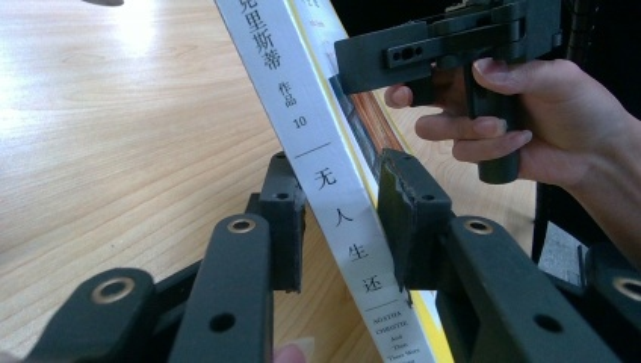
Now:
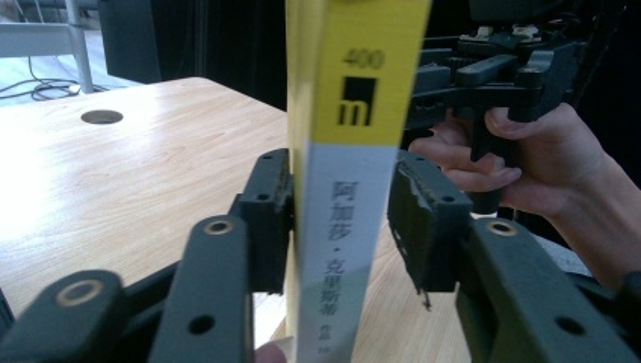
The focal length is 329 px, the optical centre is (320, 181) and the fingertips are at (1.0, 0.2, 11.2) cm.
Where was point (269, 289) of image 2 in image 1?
[496, 57]
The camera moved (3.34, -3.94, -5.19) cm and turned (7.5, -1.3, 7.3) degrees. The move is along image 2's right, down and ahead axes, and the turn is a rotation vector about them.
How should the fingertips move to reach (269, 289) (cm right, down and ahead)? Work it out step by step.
Same point in image 1: (496, 57)
Lens distortion: small
Corrected for the turn = (496, 57) rotated by (-7.5, 1.3, -7.3) degrees = (484, 82)
Disparity in x = 484 - 269 = 215 px
Pixels from centre = 484 - 320 = 164 px
Depth = (focal length × move right - pixels from centre × move ahead) / disparity = (329 × 3.34 - 164 × (-5.19)) / 215 = (1098.86 - (-851.16)) / 215 = 1950.02 / 215 = 9.1 cm
Right of the camera = (x - centre x) × depth / focal length = (269 - 320) × 9.1 / 329 = -1.4 cm
Down from the camera = (y - centre y) × depth / focal length = (289 - 181) × 9.1 / 329 = 3.0 cm
Offset = (right, down, depth) - fingertips = (-1.4, 3.0, 9.1) - (1.0, 0.2, 11.2) = (-2.4, 2.8, -2.1) cm
Would closing now pinch that exact spot? no
